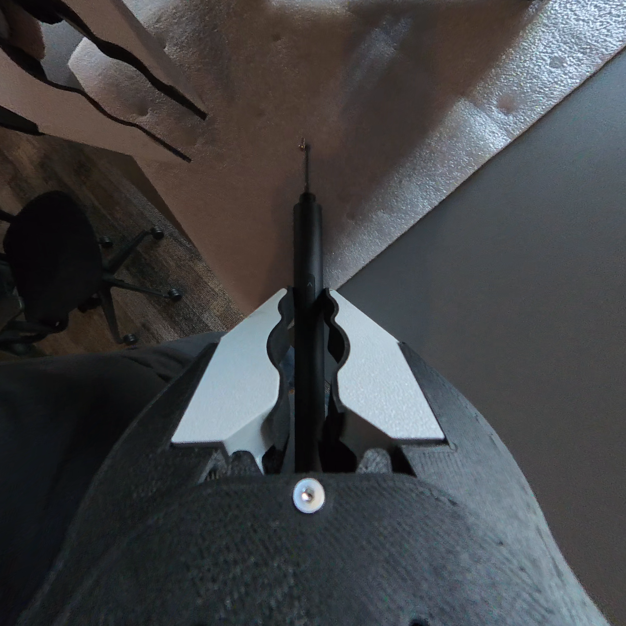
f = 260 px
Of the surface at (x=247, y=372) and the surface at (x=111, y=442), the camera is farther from the surface at (x=111, y=442).
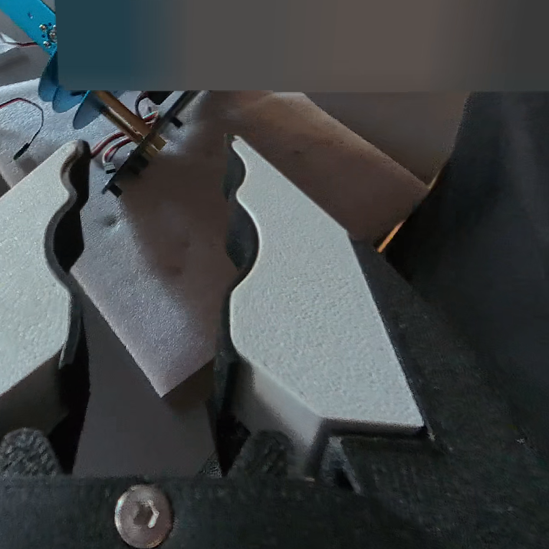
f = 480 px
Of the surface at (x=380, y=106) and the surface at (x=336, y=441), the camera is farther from the surface at (x=380, y=106).
